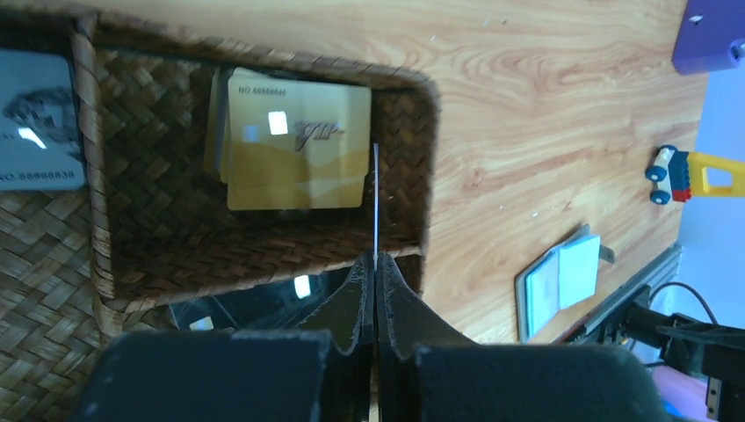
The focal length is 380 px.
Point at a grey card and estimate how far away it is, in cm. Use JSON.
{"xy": [35, 114], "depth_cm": 15.5}
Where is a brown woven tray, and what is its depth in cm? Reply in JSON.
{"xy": [428, 167], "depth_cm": 21.0}
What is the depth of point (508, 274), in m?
0.429
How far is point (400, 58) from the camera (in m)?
0.275
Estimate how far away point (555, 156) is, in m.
0.437
